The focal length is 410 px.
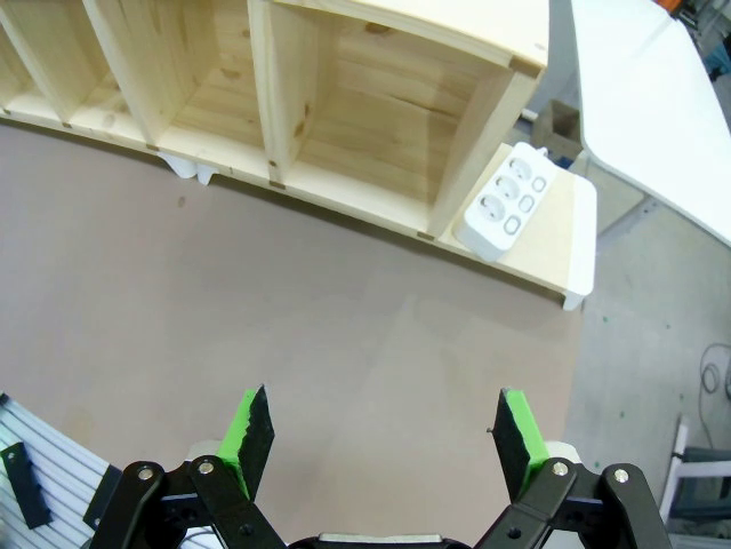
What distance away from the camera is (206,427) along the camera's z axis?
44.4 centimetres

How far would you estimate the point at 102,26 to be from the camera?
285mm

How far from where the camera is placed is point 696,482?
4.116ft

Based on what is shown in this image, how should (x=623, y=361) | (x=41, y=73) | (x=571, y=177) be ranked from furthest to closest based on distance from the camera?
1. (x=623, y=361)
2. (x=571, y=177)
3. (x=41, y=73)

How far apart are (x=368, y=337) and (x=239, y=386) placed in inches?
6.57

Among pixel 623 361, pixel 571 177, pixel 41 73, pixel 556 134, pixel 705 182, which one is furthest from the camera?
pixel 556 134

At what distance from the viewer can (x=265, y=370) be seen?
1.560ft

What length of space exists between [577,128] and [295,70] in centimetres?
173.5

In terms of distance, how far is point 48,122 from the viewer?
19.13 inches

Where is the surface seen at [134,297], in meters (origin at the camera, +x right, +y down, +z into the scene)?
(-0.302, 0.017, 0.481)

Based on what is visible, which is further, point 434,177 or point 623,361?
point 623,361

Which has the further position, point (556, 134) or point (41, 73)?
point (556, 134)

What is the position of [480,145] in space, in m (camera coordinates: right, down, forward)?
(0.095, -0.116, 0.322)

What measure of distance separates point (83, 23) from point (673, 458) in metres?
2.34

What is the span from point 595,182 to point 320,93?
1831 millimetres

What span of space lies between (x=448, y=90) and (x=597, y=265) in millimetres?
1487

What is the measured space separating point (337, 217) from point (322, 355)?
0.607ft

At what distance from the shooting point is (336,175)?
1.606 ft

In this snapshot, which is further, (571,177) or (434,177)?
(571,177)

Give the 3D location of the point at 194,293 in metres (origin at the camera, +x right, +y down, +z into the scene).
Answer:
(-0.217, 0.010, 0.494)

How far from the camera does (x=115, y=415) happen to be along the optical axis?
42.9cm

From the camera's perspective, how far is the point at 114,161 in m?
0.54

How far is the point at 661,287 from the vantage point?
5.484ft
